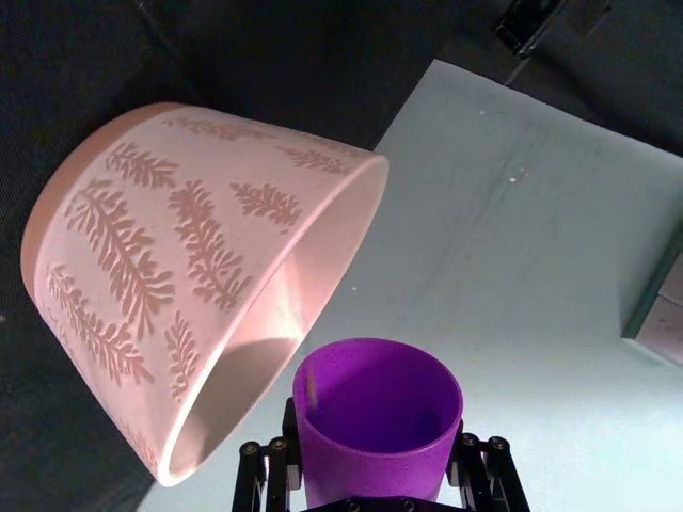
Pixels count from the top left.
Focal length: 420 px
Question: how far away is the bowl @ column 159, row 245 from the camera in this shot
Answer: 109 mm

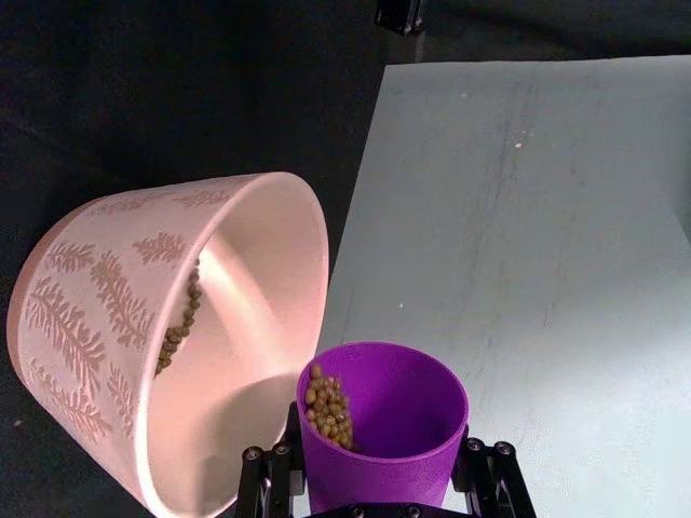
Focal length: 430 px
Question: how far away is the smooth purple cup @ column 378, row 441 from the camera in this shot
Answer: 163 mm

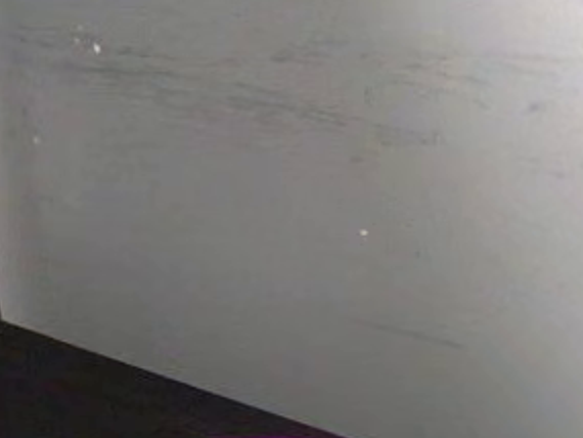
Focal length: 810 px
Question: how far away is the point at column 485, row 181 from the camera in this shot
Answer: 724 mm

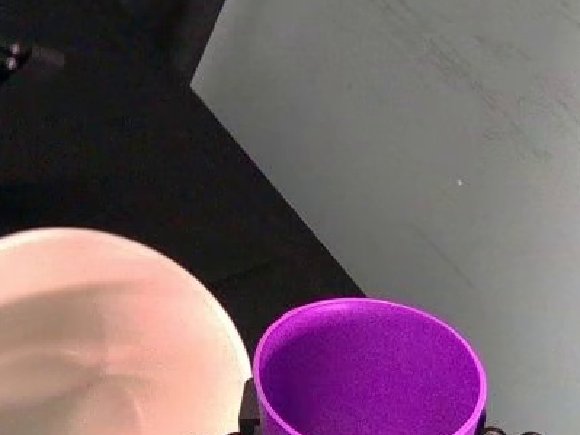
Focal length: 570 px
Question: how far away is the point at column 207, row 120 from the camera in this shot
Answer: 569 mm

